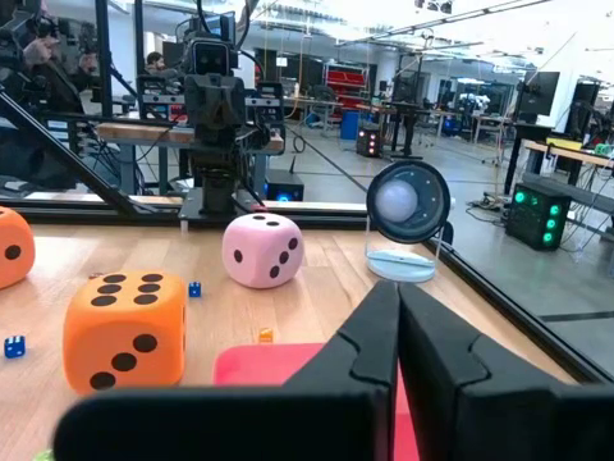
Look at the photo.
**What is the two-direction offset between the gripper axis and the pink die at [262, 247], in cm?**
13 centimeters left; 15 centimeters down

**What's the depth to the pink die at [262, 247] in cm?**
51 centimeters

